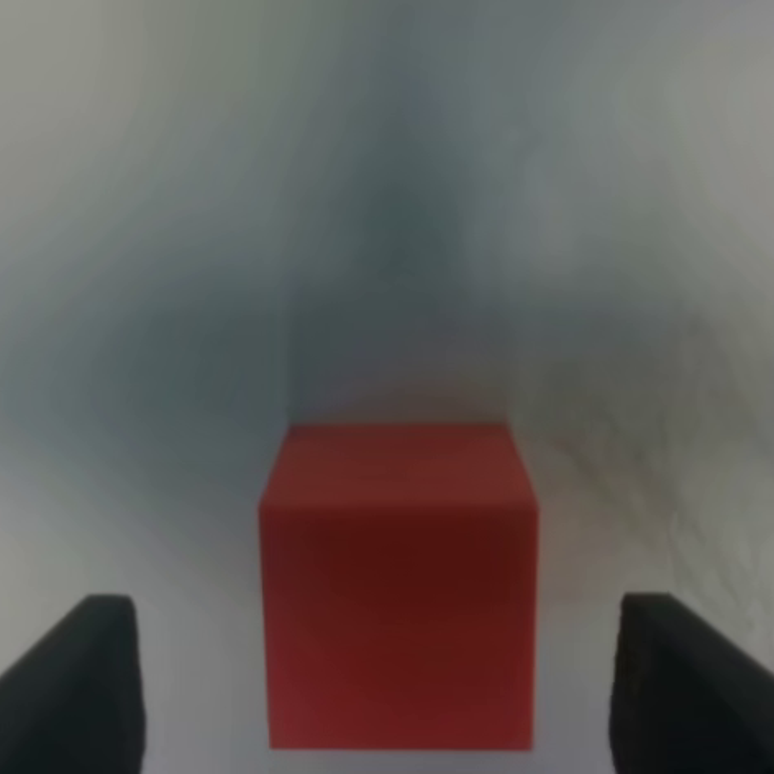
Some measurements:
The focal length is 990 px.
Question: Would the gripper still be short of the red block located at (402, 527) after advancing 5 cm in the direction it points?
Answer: No.

